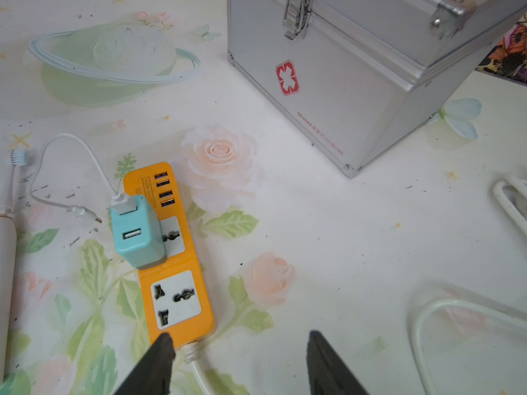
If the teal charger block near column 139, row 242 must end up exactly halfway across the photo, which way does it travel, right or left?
Right.
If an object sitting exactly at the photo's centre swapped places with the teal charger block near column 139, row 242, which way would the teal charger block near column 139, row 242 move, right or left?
Right.
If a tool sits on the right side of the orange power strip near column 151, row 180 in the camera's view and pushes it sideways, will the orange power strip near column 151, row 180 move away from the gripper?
Yes.
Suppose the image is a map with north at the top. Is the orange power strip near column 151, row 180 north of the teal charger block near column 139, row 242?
Yes.
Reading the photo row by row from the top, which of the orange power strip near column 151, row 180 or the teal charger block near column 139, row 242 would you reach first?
The orange power strip.
